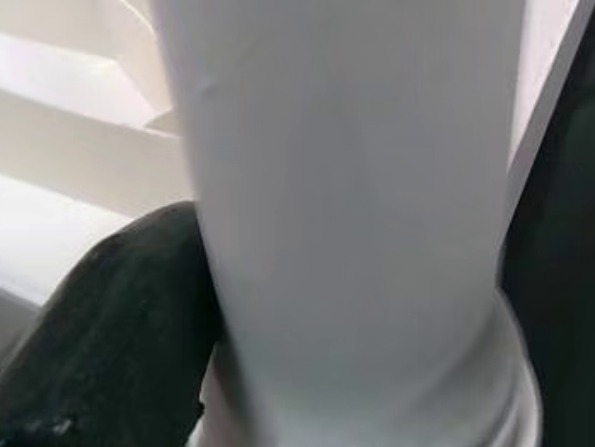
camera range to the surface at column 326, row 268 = 0.069 metres
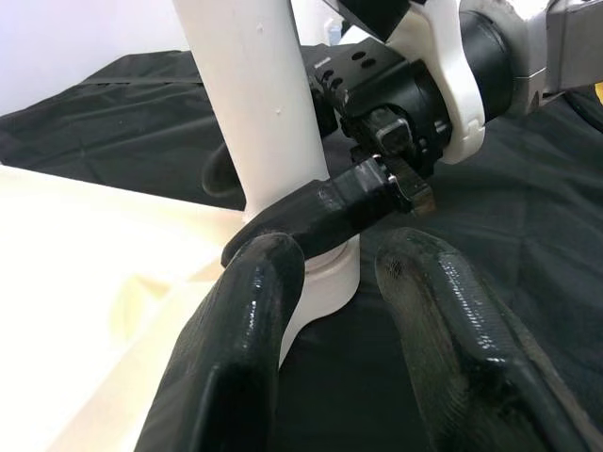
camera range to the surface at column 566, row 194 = 0.222 metres
